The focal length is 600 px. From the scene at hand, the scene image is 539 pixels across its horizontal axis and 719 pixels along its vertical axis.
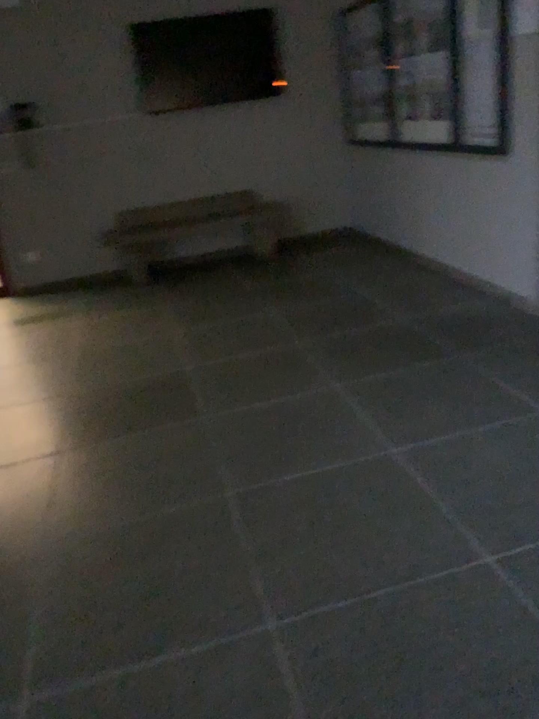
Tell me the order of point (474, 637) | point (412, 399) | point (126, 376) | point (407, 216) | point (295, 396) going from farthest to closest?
1. point (407, 216)
2. point (126, 376)
3. point (295, 396)
4. point (412, 399)
5. point (474, 637)

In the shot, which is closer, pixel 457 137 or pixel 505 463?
pixel 505 463

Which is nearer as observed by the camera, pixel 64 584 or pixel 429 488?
pixel 64 584

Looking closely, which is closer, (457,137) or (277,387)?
(277,387)

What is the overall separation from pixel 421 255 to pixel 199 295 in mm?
1810

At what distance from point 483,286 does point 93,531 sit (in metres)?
2.93

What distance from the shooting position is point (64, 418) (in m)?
3.15

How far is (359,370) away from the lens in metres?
3.18

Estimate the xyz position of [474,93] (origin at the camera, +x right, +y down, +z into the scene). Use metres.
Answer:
(1.24, -1.56, 3.63)

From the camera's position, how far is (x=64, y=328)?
4.57m

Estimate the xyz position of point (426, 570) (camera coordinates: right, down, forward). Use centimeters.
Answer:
(48, 66, 183)

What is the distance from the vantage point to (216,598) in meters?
1.84

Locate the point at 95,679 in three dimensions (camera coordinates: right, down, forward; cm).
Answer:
(-46, 88, 162)

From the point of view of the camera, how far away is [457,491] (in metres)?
2.15

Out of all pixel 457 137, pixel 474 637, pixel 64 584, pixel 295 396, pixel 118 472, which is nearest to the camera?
pixel 474 637

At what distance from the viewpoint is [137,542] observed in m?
2.15

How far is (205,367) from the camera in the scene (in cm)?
349

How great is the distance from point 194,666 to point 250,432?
122cm

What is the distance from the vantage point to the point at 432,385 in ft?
9.59

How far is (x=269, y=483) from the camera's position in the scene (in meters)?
2.36

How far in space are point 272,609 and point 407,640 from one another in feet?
1.29

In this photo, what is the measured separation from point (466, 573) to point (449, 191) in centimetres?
302

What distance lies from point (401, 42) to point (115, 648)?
14.1 feet
